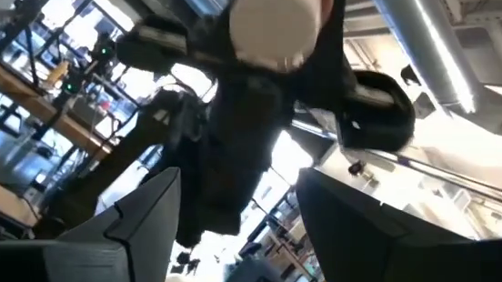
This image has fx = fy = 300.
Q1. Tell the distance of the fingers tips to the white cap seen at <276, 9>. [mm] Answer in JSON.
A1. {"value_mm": 59}

